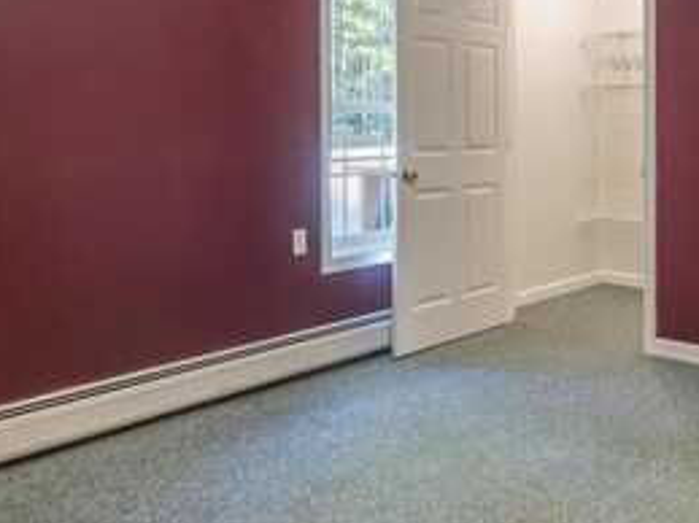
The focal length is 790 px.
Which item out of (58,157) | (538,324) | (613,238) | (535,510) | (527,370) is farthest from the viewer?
(613,238)

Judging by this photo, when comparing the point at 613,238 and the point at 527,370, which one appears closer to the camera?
the point at 527,370

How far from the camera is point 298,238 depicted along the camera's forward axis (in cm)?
375

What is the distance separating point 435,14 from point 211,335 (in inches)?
74.6

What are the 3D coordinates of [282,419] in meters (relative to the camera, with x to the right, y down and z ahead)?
(-0.24, 0.61, 3.29)

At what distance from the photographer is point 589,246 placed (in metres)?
5.49

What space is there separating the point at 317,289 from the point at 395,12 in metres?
1.39

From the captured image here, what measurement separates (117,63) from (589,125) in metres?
3.48

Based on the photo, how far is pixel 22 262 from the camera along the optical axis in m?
3.03

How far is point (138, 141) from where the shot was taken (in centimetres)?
323

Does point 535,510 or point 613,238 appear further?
point 613,238

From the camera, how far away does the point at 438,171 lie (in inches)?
157

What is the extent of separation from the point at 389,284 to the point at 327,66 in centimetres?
116

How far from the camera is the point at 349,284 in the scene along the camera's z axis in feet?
13.0

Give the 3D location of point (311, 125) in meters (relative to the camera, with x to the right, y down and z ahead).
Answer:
(-0.16, -0.65, 3.72)

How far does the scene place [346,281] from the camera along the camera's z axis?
396 cm

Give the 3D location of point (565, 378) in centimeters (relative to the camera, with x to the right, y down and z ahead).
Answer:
(99, 52, 357)

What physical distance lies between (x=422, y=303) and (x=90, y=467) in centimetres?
172

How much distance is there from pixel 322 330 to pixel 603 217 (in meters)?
2.56

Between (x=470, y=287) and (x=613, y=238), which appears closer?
(x=470, y=287)

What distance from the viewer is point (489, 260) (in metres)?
4.34

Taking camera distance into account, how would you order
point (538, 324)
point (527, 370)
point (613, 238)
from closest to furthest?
point (527, 370), point (538, 324), point (613, 238)

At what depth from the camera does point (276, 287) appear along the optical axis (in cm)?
370
